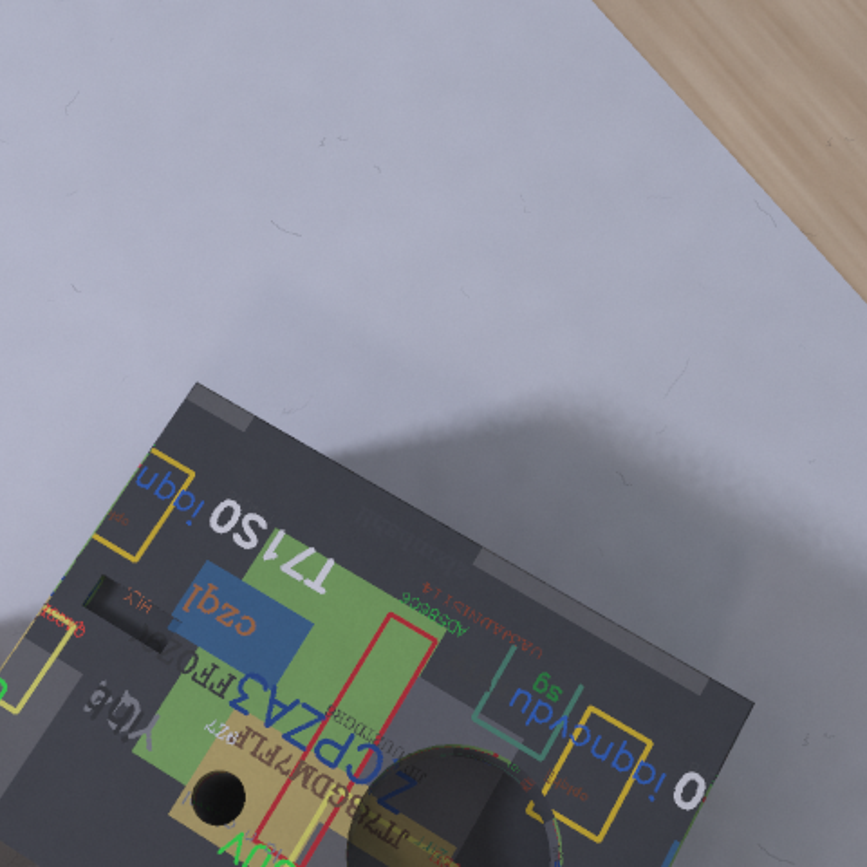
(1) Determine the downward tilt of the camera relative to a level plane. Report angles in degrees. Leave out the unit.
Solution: 72
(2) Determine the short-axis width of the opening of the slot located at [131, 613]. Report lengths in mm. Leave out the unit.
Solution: 7
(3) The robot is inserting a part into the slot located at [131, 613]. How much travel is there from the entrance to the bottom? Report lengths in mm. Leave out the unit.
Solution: 3
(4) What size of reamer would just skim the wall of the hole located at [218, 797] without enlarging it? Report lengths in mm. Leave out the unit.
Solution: 10
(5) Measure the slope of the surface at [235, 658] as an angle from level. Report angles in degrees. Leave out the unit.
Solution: 0
